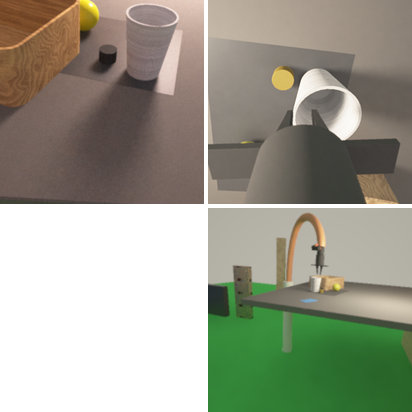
Is the cylinder seen at (283, 78) more remote from the camera than the spot at pixel (373, 202)?
No.
Is the spot at pixel (281, 194) more remote from the camera than the spot at pixel (392, 5)?
No.
Is the spot at pixel (299, 84) more remote from the camera than the spot at pixel (309, 89)?
Yes.
Is the spot at pixel (272, 11) more remote from the camera than the cup seen at (327, 103)?
No.
Estimate the camera's range to the spot at pixel (262, 77). Measure in cm. Leave out the unit.
27.2
Calculate the distance from the cylinder seen at (283, 78) to the spot at pixel (299, 84). Measure in cm. Leave out the unit.
3.5
